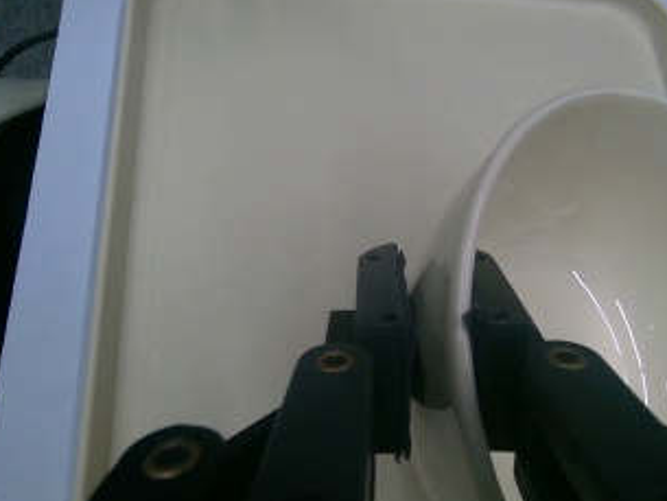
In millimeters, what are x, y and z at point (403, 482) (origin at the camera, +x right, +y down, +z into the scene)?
(25, 82, 166)

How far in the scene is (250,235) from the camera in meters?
0.191

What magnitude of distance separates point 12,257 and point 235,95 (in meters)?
0.127

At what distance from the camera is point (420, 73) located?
223 millimetres

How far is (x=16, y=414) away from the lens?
0.546 ft

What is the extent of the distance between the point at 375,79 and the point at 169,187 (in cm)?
10.2

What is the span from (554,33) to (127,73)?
0.675 ft

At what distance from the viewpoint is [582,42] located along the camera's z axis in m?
0.238

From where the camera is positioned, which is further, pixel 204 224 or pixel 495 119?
pixel 495 119

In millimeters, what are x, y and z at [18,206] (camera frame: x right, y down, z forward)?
(-148, -21, 240)

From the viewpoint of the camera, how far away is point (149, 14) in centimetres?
21.7

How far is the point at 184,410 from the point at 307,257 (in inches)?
2.75

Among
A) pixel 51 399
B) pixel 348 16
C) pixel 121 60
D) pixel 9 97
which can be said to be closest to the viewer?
pixel 51 399

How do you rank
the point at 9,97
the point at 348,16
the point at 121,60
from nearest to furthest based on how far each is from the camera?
the point at 121,60, the point at 348,16, the point at 9,97

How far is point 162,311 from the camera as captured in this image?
0.180 meters

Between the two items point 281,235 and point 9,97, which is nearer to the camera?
point 281,235

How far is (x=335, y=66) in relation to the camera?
219 millimetres

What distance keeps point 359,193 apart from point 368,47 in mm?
76

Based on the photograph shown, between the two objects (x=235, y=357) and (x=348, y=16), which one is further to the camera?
(x=348, y=16)

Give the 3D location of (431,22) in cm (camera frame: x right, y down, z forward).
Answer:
(4.9, -11.3, 23.3)

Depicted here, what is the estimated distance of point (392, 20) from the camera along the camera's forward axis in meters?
0.231

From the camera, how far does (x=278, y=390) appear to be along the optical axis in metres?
0.175

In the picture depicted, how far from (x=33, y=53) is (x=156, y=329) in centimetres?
98.5
